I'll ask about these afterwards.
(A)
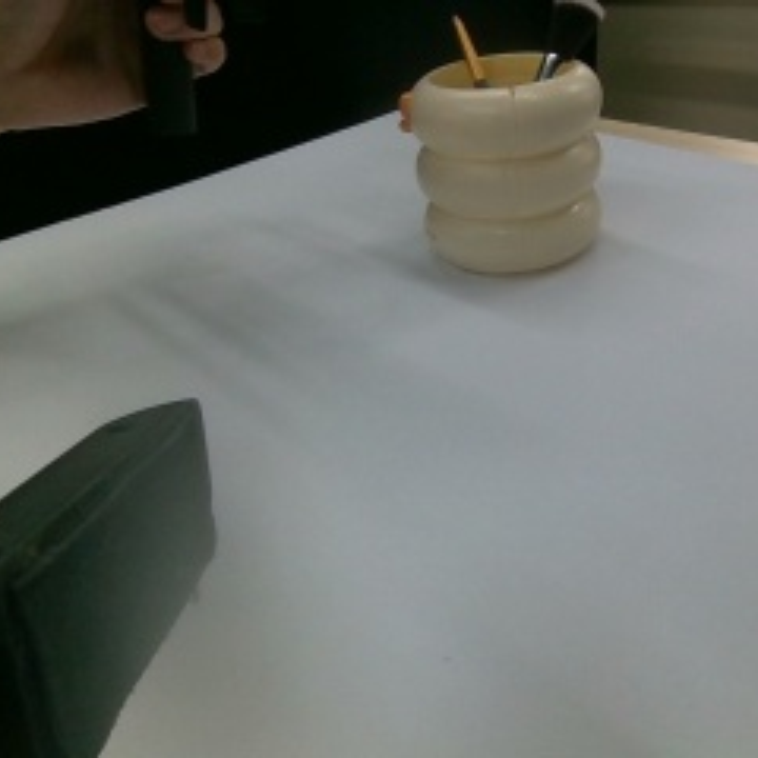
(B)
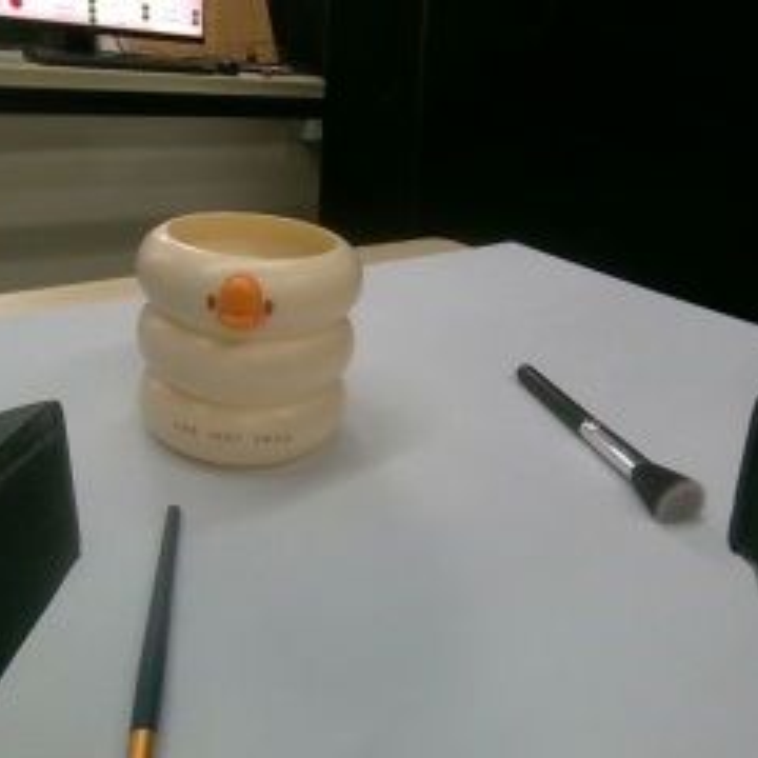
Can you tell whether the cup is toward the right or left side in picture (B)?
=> left
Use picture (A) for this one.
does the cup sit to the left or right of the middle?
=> right
